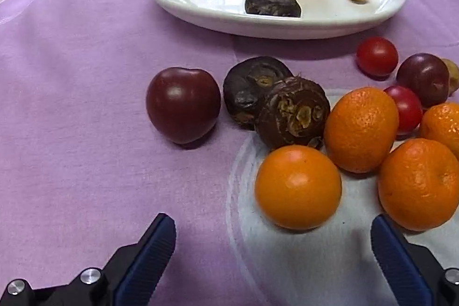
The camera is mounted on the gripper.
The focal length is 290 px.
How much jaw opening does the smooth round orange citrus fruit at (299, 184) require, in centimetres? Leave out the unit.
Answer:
3.7
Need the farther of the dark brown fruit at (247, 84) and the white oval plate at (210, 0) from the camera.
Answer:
white oval plate
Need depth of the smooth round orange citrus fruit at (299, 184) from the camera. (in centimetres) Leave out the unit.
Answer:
11.3
